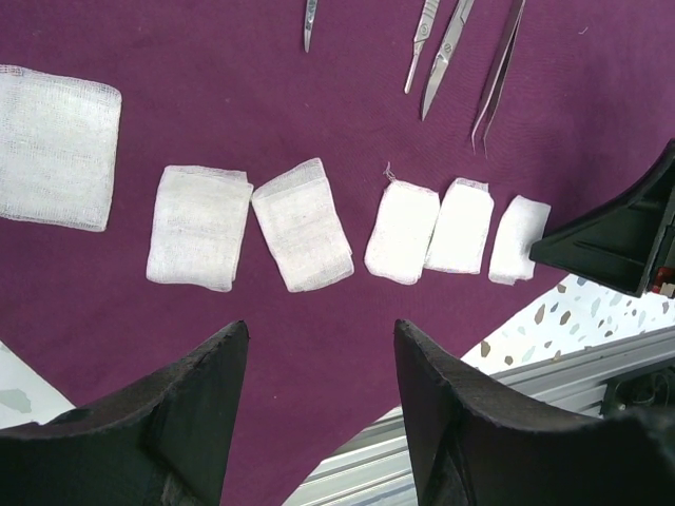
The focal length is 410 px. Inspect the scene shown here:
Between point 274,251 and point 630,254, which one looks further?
point 630,254

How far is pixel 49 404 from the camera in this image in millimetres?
224

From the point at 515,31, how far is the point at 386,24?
98 mm

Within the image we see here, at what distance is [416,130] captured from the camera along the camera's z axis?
0.874 ft

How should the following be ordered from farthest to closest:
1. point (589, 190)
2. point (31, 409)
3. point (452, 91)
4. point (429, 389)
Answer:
point (589, 190), point (452, 91), point (31, 409), point (429, 389)

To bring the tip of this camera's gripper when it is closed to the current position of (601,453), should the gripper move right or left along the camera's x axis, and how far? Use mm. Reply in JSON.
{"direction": "right", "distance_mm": 33}

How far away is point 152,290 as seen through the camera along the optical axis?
227mm

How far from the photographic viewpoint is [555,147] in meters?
0.324

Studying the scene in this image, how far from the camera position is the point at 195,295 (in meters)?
0.239

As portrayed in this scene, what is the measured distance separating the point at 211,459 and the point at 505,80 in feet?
0.951

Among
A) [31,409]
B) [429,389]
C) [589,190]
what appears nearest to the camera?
[429,389]

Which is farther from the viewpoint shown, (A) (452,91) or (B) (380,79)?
(A) (452,91)

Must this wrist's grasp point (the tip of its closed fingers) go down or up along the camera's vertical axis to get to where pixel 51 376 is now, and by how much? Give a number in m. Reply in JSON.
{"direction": "down", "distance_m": 0.040}

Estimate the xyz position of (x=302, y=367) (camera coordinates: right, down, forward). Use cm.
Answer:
(-3.0, 7.8, 28.8)

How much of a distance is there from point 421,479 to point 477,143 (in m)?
0.243

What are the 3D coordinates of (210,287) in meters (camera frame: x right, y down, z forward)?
(-0.078, 0.018, 0.239)

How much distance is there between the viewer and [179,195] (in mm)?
217

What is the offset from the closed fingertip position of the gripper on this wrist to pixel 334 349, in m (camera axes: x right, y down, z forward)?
(0.001, 0.042, 0.146)

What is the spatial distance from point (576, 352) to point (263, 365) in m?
0.346

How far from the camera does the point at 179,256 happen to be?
0.227 metres

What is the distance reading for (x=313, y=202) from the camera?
0.251m

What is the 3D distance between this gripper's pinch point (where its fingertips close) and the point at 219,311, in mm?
121

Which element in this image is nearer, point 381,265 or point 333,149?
point 333,149

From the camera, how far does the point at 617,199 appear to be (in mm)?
292

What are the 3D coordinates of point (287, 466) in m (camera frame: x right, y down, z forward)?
(-0.043, 0.158, 0.308)

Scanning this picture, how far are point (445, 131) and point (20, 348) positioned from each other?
276 mm

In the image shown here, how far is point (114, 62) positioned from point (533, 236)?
31.6cm
